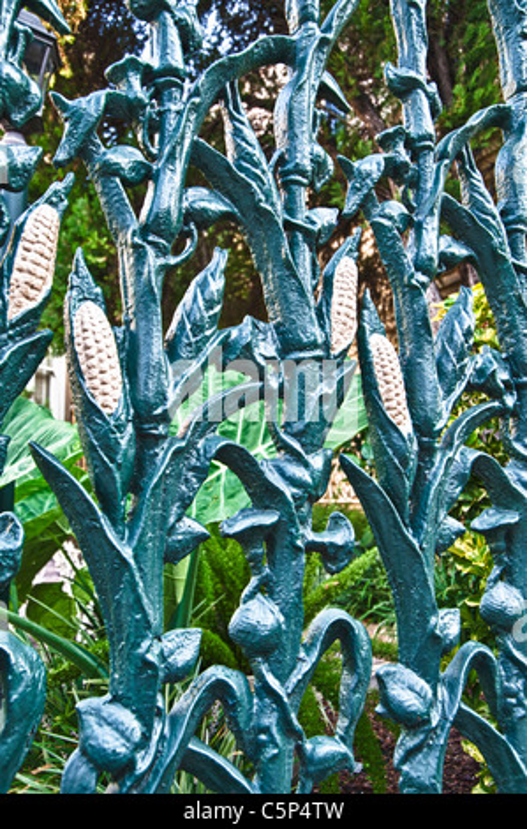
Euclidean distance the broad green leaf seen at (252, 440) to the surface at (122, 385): 1296 mm
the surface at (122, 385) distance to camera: 1167 mm
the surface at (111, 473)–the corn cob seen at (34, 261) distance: 222 mm
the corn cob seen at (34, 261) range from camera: 1139 mm
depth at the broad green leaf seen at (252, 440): 2454 mm
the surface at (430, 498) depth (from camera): 1320 mm
